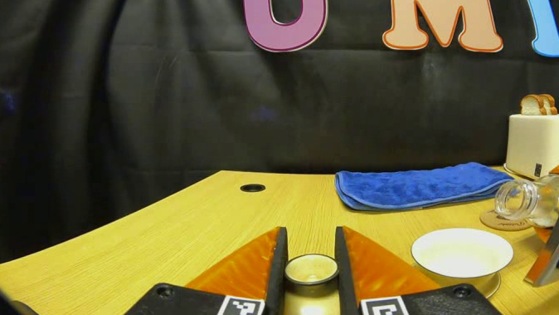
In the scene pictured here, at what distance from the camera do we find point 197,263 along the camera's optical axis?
26.9cm

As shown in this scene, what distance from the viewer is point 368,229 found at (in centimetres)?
34.9

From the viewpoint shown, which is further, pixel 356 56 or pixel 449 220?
pixel 356 56

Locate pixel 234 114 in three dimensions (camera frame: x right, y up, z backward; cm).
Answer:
(-12.1, 12.6, -68.4)

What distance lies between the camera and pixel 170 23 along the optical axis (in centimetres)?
58.6

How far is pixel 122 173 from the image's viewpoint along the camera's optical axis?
1.963 ft

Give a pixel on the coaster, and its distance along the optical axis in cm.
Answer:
[497, 220], 27.9 cm

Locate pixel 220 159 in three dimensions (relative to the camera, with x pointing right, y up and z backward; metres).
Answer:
(-0.164, -0.011, -0.724)

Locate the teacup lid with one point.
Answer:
[311,269]

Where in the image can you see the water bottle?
(527, 199)

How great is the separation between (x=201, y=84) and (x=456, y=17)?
0.691 meters

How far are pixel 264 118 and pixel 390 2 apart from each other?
464 millimetres

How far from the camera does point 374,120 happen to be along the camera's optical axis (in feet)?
1.957

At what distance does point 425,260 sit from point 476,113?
21.11 inches

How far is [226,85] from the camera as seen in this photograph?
661 mm

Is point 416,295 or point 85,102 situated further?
point 85,102

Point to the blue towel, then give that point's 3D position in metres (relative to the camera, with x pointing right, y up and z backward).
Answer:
[417,185], at (0.247, -0.067, -0.437)

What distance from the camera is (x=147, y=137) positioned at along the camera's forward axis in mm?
627

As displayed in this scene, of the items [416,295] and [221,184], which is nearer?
[416,295]

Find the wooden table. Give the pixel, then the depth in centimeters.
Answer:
[180, 234], 33.7 centimeters

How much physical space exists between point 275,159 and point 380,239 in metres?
0.428

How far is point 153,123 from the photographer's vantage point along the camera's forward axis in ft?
2.066

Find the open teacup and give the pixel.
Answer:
(462, 252)
